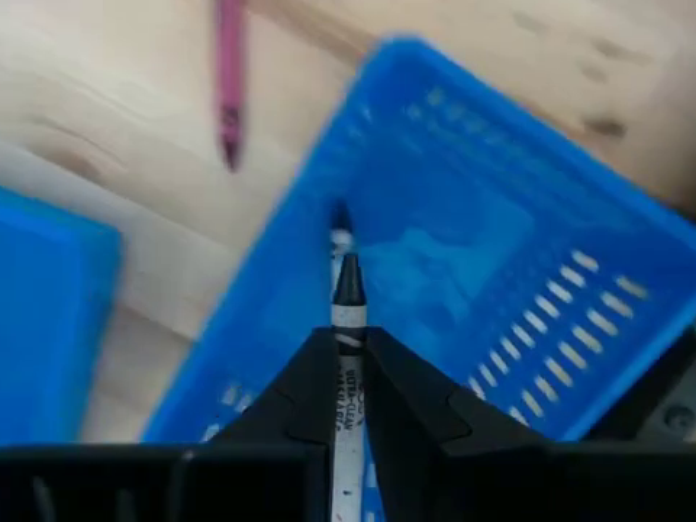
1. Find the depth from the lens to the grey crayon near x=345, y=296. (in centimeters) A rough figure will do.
10 cm.
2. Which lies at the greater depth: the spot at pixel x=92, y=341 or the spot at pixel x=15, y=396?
The spot at pixel x=15, y=396.
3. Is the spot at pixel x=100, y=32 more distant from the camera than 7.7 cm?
Yes.
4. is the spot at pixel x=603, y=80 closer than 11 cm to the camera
No.
